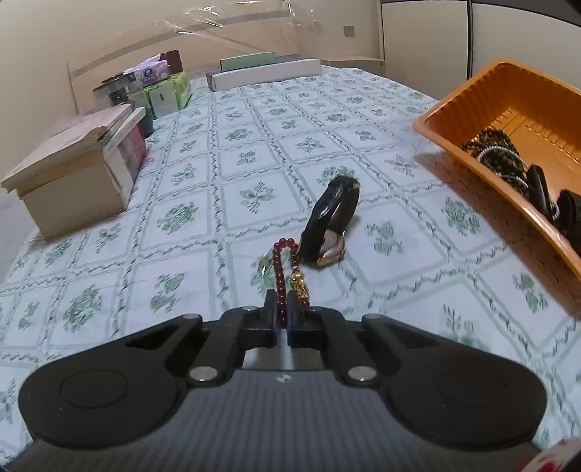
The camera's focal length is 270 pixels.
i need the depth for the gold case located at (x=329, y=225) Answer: Around 18.5 cm.
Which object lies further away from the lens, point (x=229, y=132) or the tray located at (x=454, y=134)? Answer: Point (x=229, y=132) is further.
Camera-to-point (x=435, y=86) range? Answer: Roughly 129.0 cm.
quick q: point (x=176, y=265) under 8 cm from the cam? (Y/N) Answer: N.
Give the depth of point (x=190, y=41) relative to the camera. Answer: 131.1 cm from the camera.
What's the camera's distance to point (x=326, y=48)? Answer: Roughly 159.9 cm.
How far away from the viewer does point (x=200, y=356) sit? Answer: Maybe 6.6 cm.
